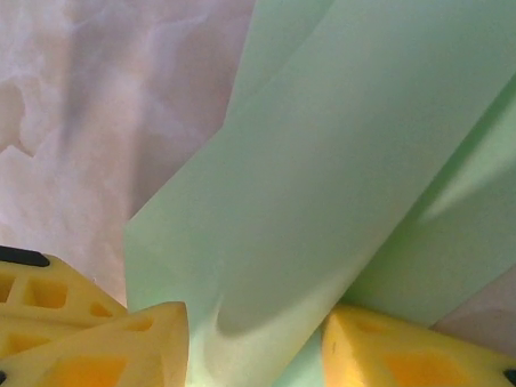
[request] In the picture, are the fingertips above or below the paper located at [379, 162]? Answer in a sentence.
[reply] The fingertips appear below the paper located at [379, 162] in the picture.
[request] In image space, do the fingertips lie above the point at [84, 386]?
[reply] Yes.
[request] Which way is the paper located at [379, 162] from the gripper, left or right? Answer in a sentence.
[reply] I'm going with right.
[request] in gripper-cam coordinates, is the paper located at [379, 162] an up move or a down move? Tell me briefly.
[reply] Direction: up.
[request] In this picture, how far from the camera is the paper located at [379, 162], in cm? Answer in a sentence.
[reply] I'd estimate 7.7 cm.
